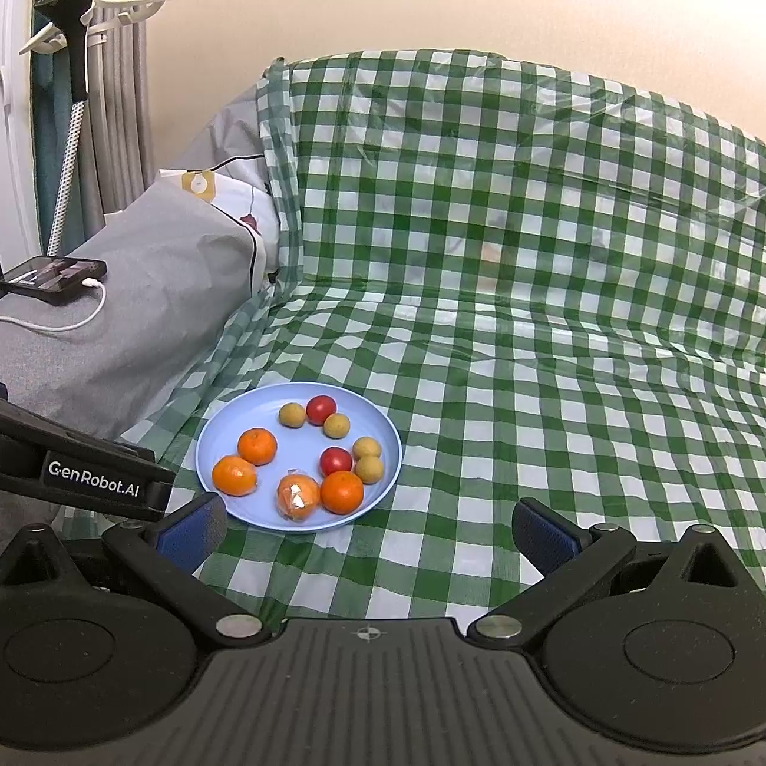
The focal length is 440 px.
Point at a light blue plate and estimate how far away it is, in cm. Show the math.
Position in the image: (209, 454)
Edges: (194, 454), (402, 460)
Size in pixels = √((402 - 194)² + (460 - 454)²) = 208 px
Actual size ≈ 19.3 cm
Depth = focal length · actual size / size in pixels = 440 · 19.3 / 208 = 40.8 cm
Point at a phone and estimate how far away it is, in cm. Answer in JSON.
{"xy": [53, 277], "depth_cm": 35.8}
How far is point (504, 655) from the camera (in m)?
0.050
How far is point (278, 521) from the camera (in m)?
0.358
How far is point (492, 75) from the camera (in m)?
0.543
